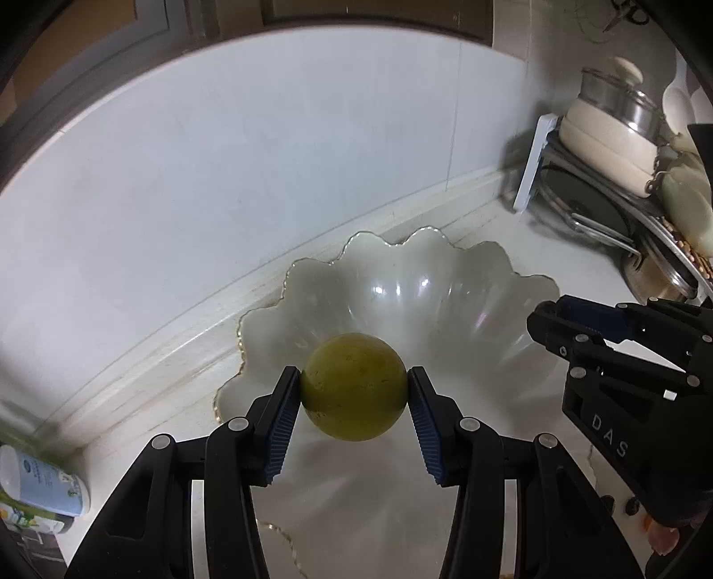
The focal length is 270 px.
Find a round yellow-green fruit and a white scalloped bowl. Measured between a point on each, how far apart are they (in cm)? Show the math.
Round yellow-green fruit: pixel (354, 386), depth: about 9.2 cm
White scalloped bowl: pixel (504, 285), depth: about 21.9 cm
Gap in the image plane: about 14.2 cm
Depth gap = 21.9 - 9.2 = 12.7 cm
Total distance = sqrt(gap in the image plane^2 + depth gap^2) = sqrt(14.2^2 + 12.7^2) = 19.1 cm
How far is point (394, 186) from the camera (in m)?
0.264
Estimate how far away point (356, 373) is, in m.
0.094
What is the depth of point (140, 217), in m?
0.133
